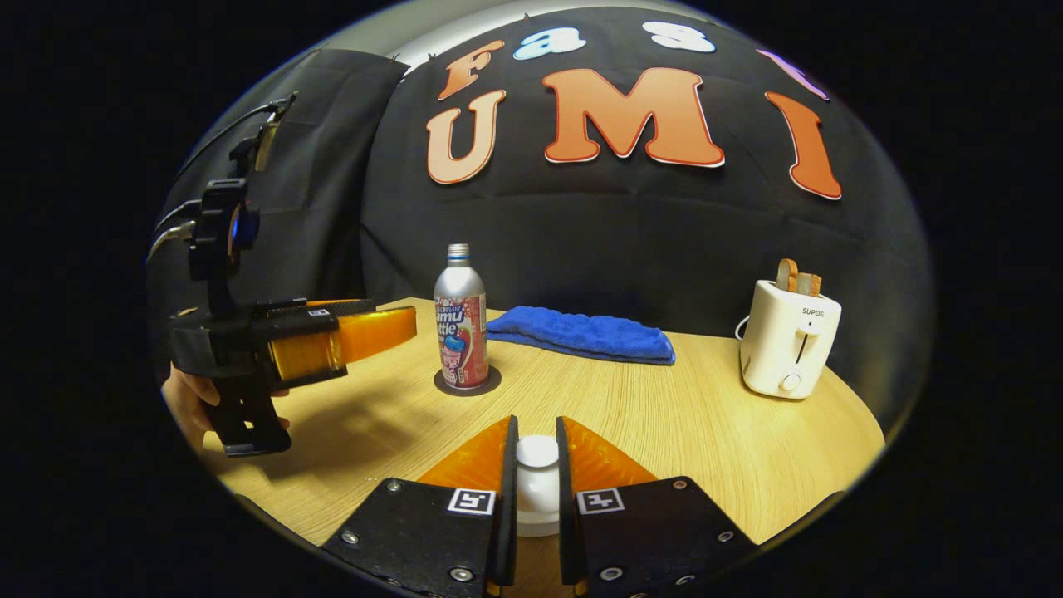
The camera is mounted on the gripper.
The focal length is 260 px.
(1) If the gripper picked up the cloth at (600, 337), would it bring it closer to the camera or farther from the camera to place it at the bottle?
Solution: Closer.
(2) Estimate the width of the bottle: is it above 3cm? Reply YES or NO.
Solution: YES.
